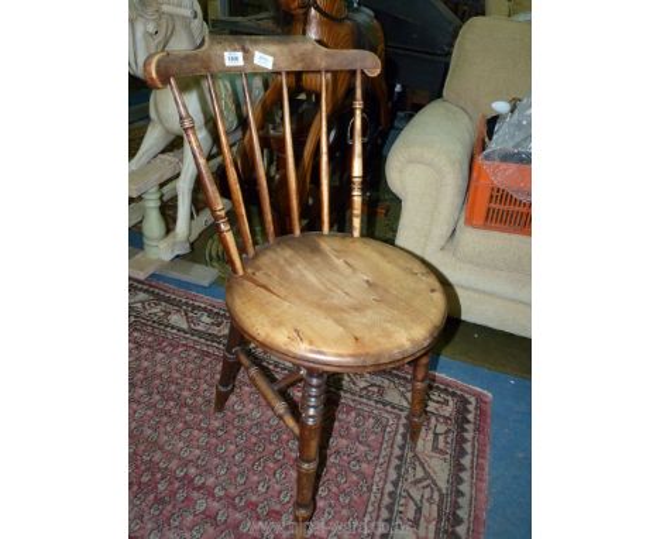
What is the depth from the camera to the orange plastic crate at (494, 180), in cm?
161.3
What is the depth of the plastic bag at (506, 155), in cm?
153.3
